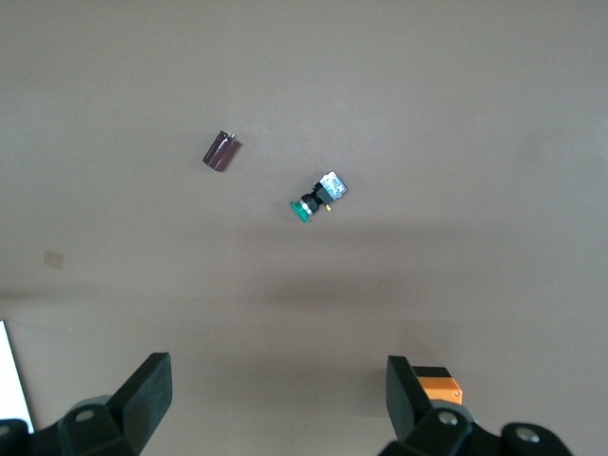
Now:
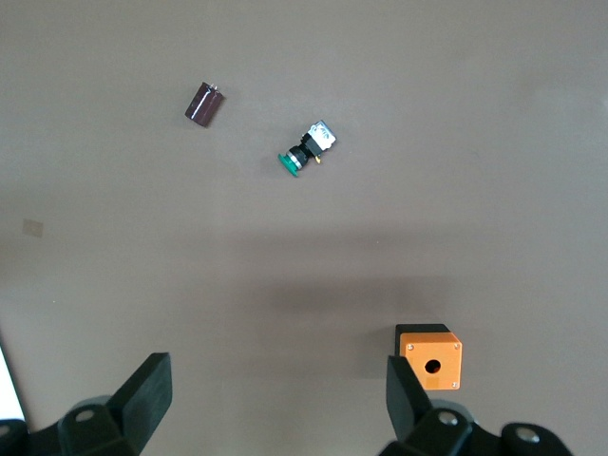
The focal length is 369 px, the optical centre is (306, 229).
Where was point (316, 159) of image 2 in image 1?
[327, 207]
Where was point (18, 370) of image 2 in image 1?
[33, 394]
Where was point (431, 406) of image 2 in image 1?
on the gripper
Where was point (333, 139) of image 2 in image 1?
[344, 189]
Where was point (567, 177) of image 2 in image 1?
[571, 231]
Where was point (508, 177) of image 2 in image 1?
[513, 229]
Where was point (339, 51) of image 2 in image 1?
[353, 105]
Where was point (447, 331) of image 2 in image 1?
[449, 376]
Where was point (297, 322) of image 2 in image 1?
[303, 360]
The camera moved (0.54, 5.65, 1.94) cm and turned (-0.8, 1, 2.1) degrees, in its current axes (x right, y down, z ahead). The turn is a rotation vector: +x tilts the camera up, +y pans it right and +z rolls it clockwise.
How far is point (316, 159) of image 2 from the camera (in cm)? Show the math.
Match in image 1: (327, 207)
Lens distortion: small
Corrected for the turn = (327, 207) rotated by (0.8, -1, -2.1) degrees = (320, 201)
Parallax in y = 201 - 159 = 42 px
Pixels from centre = 201 - 229 = -28 px
Depth = (focal length · move down - pixels from centre · move ahead) / parallax = (369 · 5.65 - (-28) · 1.94) / 42 = (2084.85 - (-54.32)) / 42 = 2139.17 / 42 = 50.9 cm
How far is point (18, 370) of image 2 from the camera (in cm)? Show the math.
Match in image 1: (33, 394)
Lens distortion: small
Corrected for the turn = (33, 394) rotated by (0.8, -1, -2.1) degrees = (31, 400)
Parallax in y = 400 - 370 = 30 px
Pixels from centre = 400 - 229 = 171 px
Depth = (focal length · move down - pixels from centre · move ahead) / parallax = (369 · 5.65 - 171 · 1.94) / 30 = (2084.85 - 331.74) / 30 = 1753.11 / 30 = 58.4 cm
